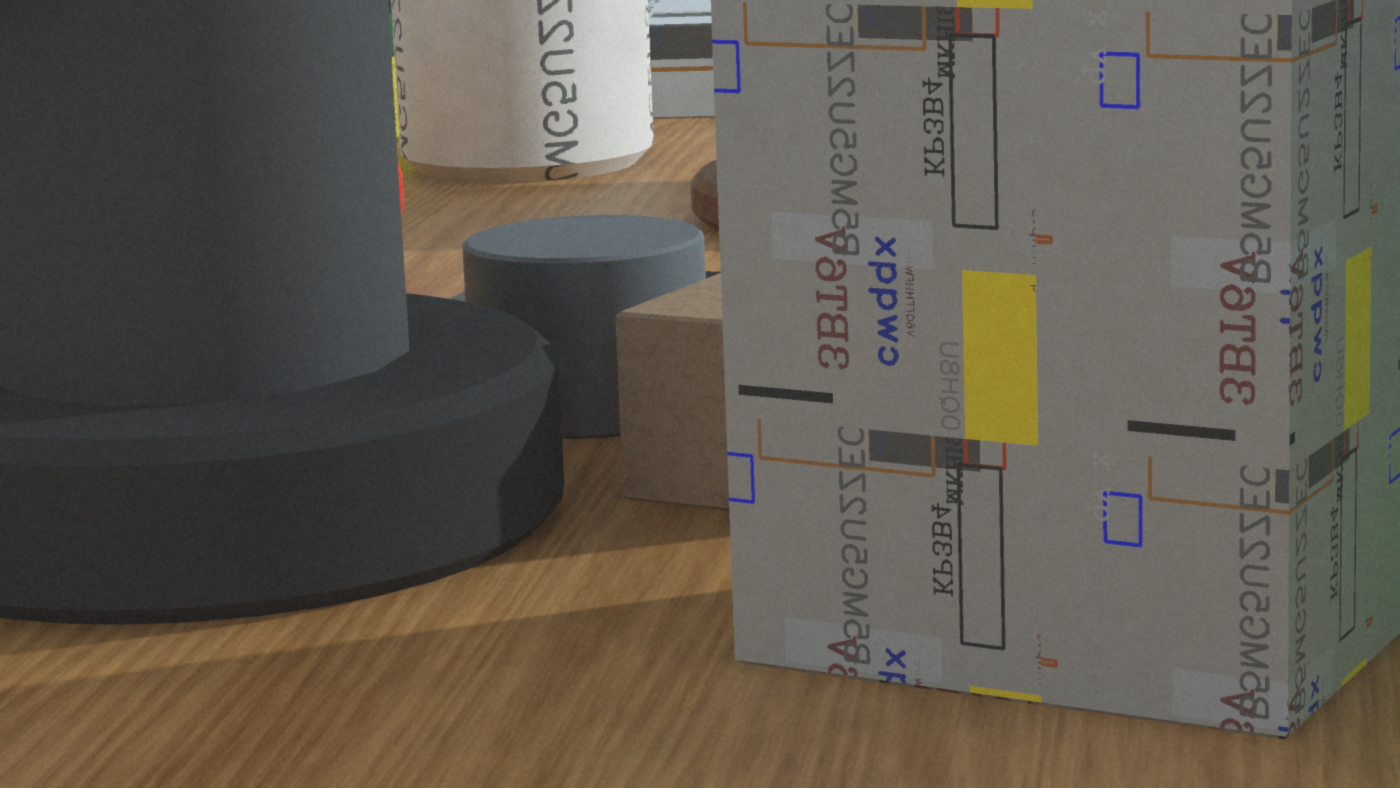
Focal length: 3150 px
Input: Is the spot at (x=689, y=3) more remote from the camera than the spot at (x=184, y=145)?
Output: yes
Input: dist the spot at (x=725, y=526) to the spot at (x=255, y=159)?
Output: 11.9cm
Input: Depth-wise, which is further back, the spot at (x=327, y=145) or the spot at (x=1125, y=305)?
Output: the spot at (x=327, y=145)
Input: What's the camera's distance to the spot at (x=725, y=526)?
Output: 62.5cm
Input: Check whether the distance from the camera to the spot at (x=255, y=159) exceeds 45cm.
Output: yes
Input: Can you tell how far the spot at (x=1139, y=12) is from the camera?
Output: 47.8cm
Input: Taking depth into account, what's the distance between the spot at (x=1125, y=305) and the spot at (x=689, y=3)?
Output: 75.7cm
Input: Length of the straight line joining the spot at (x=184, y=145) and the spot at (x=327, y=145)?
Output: 2.9cm
